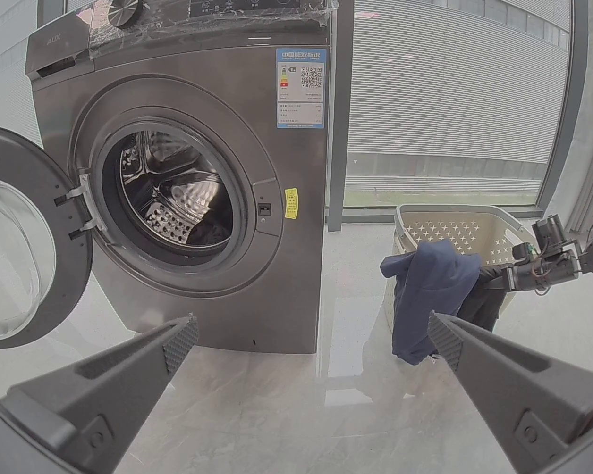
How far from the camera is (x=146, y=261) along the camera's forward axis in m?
0.495

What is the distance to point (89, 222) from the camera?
0.426 meters

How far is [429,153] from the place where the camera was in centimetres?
109.6

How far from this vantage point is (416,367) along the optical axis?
0.606 meters

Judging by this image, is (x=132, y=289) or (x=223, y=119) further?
(x=132, y=289)

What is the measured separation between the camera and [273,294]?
514mm

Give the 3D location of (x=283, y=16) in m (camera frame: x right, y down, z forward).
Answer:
(-0.019, -0.267, 0.224)

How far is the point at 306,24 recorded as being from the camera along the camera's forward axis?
23.5cm

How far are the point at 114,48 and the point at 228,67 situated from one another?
0.641 ft

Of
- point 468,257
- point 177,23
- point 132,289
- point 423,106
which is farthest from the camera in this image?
point 423,106

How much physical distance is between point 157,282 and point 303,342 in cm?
38.5

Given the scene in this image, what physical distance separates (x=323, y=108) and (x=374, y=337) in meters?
0.655

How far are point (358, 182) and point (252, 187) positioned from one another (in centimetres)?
91.8

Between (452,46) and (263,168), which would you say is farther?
(452,46)

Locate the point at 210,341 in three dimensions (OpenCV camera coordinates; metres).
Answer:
(-0.236, 0.293, 0.646)

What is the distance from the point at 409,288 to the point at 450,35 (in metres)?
1.146

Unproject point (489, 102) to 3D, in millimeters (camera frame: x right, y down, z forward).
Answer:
(1002, -658, 916)

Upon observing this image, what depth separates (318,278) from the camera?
18.94 inches

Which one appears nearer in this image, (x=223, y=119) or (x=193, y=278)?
(x=223, y=119)

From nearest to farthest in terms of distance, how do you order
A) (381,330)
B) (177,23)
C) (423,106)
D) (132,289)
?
(177,23), (132,289), (381,330), (423,106)

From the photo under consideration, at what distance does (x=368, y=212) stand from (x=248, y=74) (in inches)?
41.12

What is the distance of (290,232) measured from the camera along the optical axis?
1.379ft

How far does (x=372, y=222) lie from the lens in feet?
4.020
